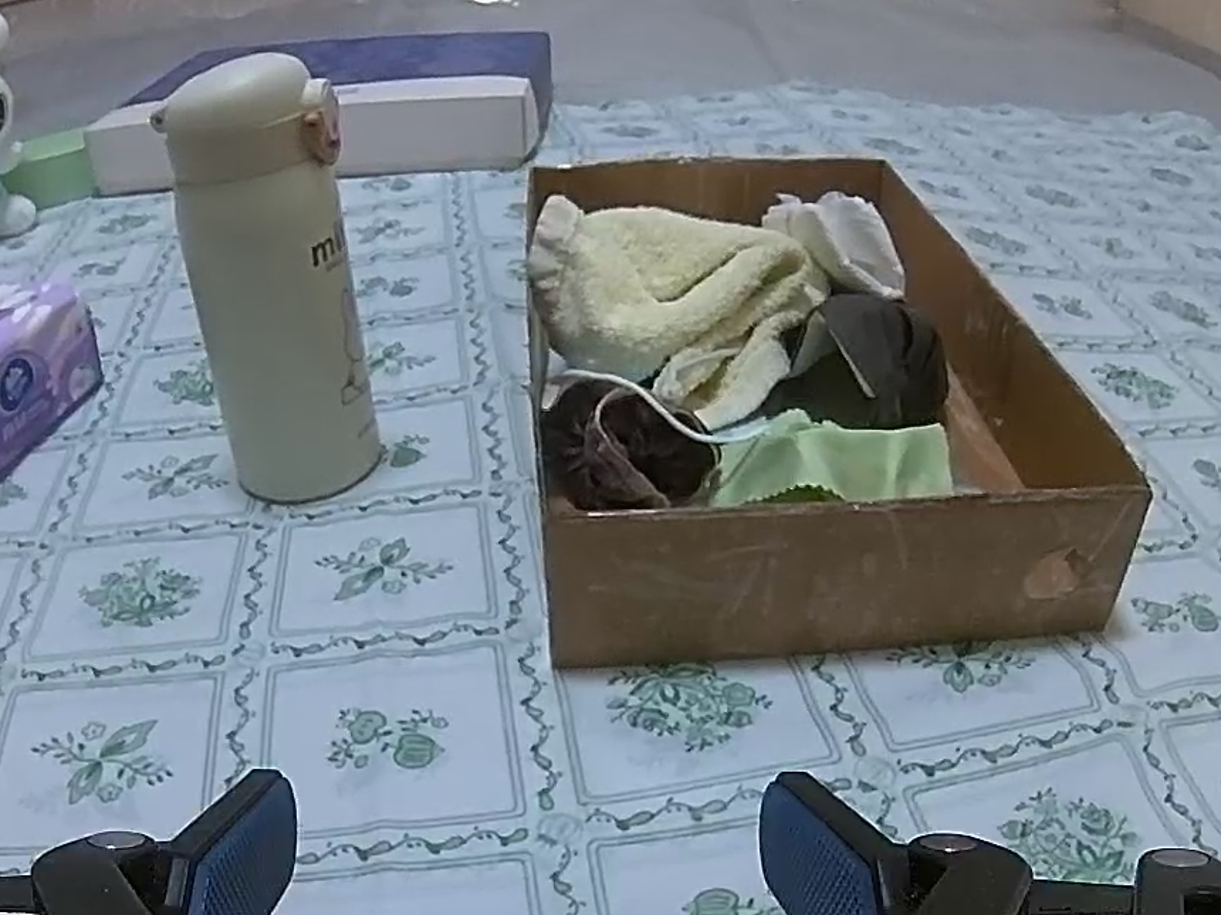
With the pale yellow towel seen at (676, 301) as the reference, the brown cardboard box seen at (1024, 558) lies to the right in the picture.
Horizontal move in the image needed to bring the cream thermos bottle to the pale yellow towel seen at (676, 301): right.
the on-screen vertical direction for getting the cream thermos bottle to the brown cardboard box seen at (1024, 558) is down
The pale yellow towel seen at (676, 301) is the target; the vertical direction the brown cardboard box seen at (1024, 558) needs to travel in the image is up.
